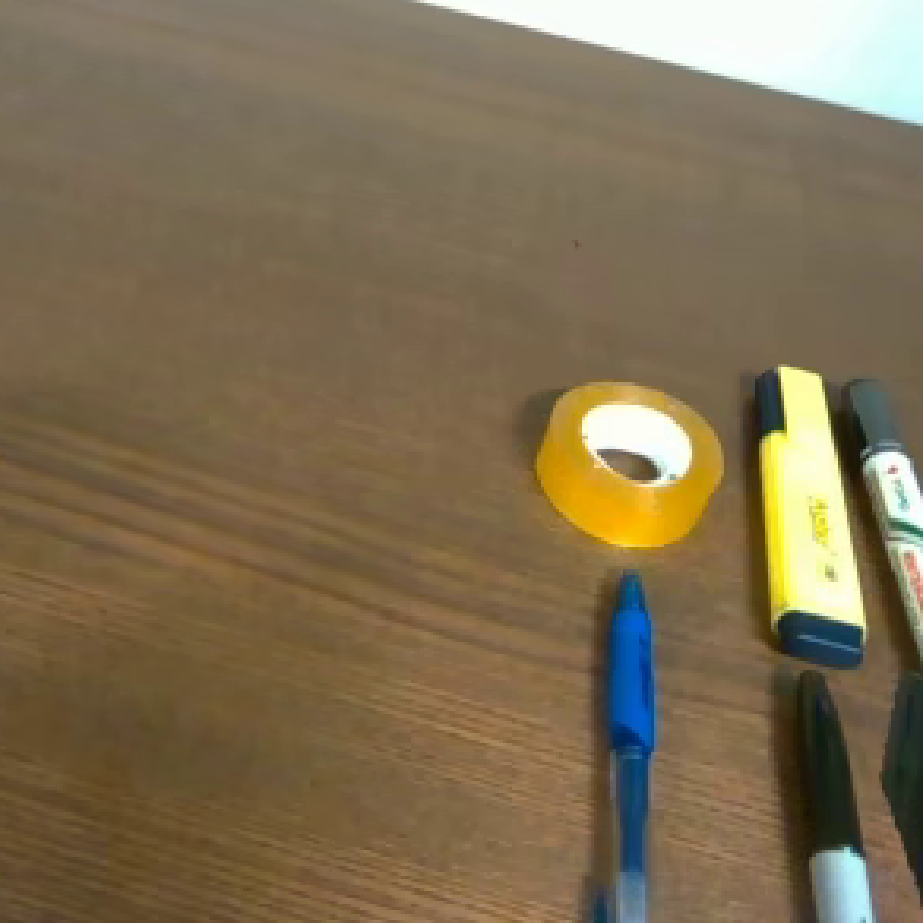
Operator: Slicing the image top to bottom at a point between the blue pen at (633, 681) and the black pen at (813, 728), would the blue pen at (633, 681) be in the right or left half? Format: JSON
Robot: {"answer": "left"}
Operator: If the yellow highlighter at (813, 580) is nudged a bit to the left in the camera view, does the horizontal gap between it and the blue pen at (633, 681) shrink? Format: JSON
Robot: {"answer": "yes"}
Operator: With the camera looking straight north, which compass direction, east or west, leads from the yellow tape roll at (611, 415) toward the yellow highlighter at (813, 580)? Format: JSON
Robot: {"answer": "east"}
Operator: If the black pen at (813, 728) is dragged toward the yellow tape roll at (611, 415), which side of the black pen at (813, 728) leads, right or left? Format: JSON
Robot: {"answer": "left"}
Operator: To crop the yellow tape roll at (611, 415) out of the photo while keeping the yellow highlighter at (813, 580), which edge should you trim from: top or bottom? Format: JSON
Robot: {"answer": "top"}
